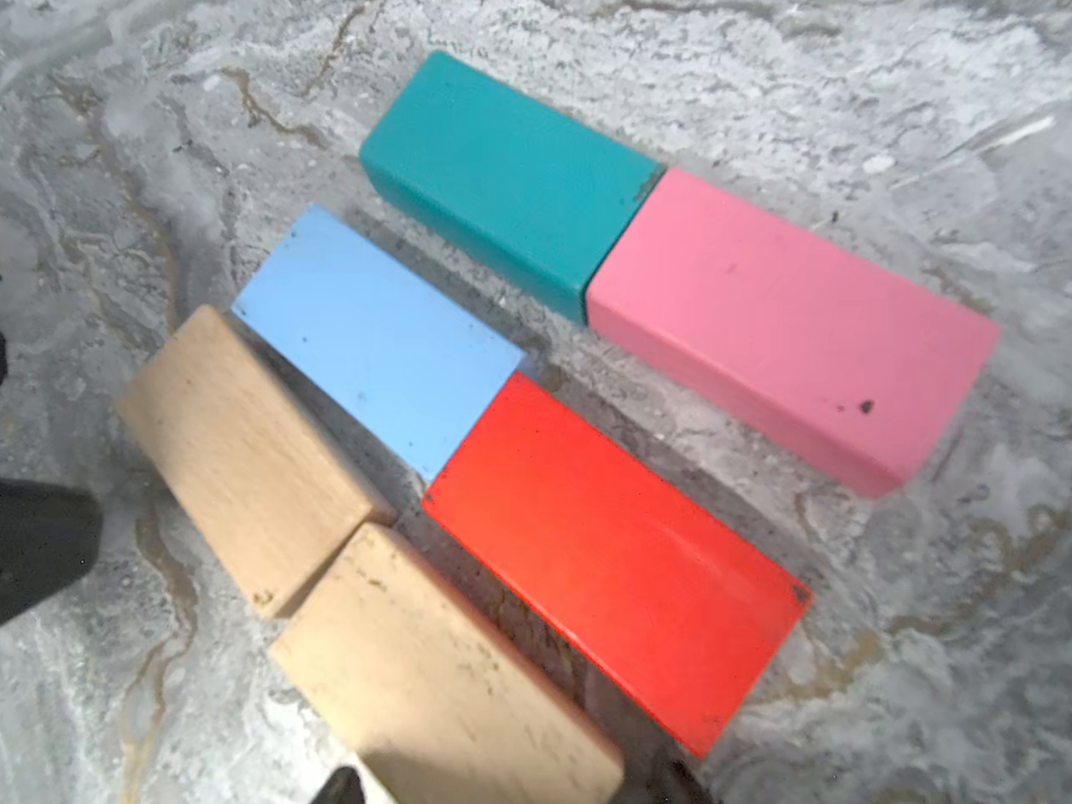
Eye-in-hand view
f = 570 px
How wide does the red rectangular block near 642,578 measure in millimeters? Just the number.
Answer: 27
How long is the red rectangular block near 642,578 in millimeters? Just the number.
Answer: 57
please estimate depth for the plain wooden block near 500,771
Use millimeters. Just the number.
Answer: 88
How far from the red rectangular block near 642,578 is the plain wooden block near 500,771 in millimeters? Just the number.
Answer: 35
